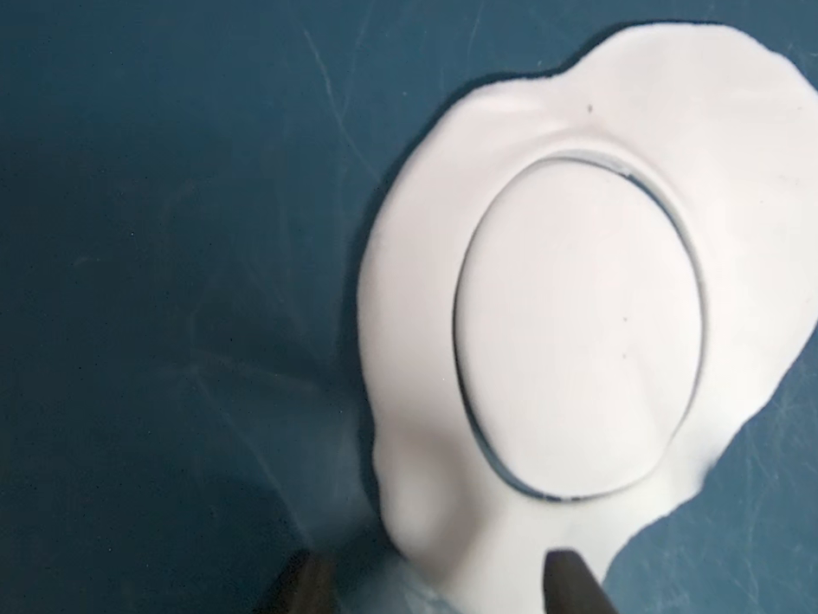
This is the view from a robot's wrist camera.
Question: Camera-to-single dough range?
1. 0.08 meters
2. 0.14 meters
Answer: 2. 0.14 meters

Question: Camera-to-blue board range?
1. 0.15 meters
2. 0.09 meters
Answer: 2. 0.09 meters

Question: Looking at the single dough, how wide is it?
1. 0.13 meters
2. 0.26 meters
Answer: 1. 0.13 meters

